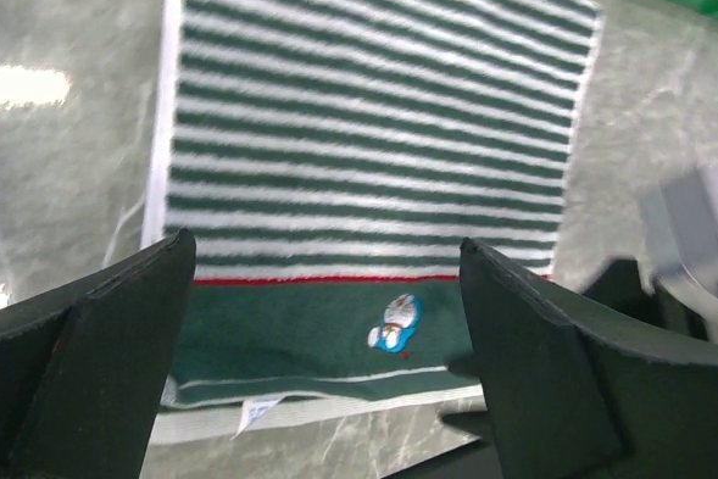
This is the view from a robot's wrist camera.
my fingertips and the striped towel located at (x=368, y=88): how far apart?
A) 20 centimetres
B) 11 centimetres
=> A)
